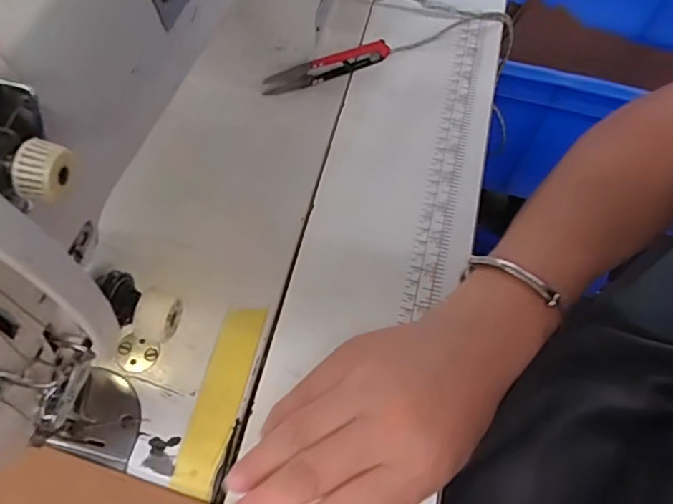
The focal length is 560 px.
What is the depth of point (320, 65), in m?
0.43
